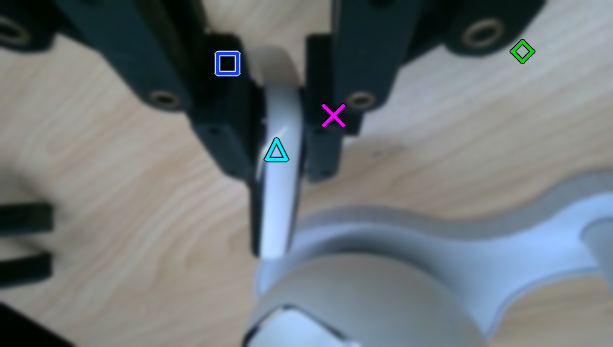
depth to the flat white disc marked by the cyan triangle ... 9.3 centimetres.
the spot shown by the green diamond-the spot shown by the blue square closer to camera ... The spot shown by the blue square.
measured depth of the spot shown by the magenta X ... 7.8 centimetres.
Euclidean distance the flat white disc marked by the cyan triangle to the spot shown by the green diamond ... 14.6 centimetres.
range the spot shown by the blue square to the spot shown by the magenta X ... 2.7 centimetres.
